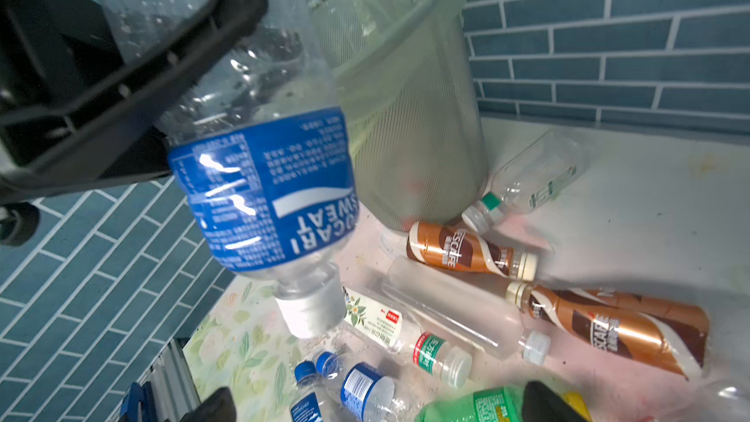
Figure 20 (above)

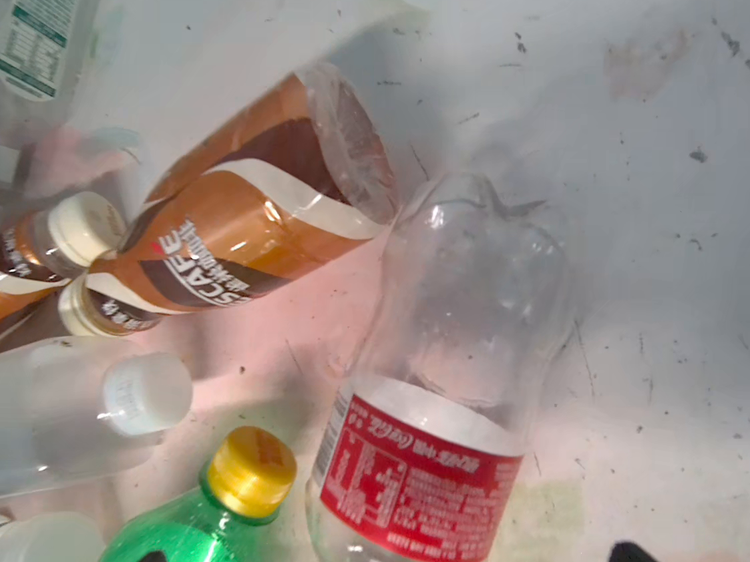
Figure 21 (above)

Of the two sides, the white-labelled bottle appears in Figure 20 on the right.
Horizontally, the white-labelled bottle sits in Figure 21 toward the left.
